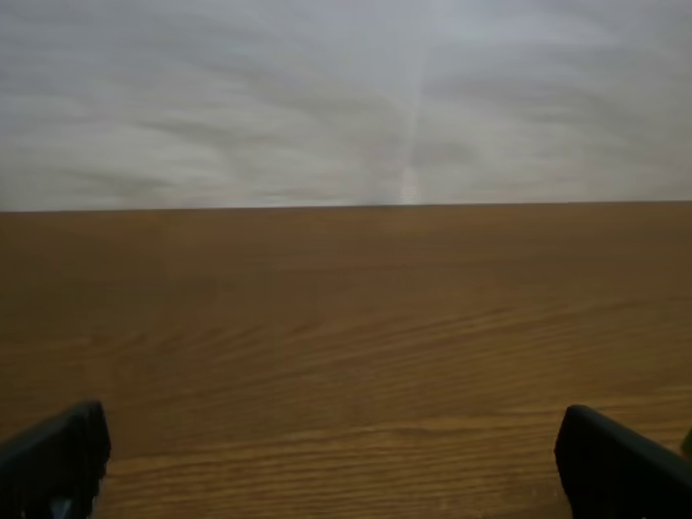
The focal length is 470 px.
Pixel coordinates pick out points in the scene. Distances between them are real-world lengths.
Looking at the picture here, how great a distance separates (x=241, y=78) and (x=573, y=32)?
42.9 centimetres

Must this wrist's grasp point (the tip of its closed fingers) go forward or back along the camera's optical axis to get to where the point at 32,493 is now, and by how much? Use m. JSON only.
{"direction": "back", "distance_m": 0.022}

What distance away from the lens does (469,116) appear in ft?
2.10

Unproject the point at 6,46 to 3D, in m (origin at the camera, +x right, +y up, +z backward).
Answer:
(-0.360, 0.226, -0.478)

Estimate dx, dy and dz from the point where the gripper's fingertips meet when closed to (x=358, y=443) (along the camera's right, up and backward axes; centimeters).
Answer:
(1.2, -8.6, -21.4)

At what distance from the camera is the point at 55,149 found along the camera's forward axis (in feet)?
1.77

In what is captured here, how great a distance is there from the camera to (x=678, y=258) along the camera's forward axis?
609 millimetres

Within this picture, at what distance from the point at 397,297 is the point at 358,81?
28.6cm

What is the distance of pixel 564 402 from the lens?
0.36 meters

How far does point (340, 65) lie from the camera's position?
0.57 metres

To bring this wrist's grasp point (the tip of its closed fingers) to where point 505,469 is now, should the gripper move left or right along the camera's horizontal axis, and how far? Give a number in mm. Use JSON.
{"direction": "right", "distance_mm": 107}

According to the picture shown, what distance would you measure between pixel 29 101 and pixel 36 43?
64 millimetres

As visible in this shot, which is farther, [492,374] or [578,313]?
[578,313]

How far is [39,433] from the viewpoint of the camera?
7.7cm

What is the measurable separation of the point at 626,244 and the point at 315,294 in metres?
0.44

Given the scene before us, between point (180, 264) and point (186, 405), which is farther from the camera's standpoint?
point (180, 264)

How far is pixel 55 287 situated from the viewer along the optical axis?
0.43m

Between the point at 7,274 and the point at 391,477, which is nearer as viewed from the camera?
the point at 391,477

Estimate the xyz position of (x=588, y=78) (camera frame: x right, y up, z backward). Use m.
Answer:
(0.332, 0.248, -0.649)

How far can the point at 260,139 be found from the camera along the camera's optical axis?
594mm

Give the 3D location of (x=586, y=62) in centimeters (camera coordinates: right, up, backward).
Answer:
(32.2, 26.5, -63.7)

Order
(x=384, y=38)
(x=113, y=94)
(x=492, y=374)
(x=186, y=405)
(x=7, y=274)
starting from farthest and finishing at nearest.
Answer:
1. (x=384, y=38)
2. (x=113, y=94)
3. (x=7, y=274)
4. (x=492, y=374)
5. (x=186, y=405)

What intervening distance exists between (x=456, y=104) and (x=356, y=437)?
1.551 ft

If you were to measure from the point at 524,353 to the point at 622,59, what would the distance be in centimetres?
47.8

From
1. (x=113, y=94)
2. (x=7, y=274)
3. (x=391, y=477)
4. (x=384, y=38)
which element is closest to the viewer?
(x=391, y=477)

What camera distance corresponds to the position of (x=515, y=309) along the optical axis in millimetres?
473

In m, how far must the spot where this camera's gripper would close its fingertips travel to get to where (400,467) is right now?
0.23
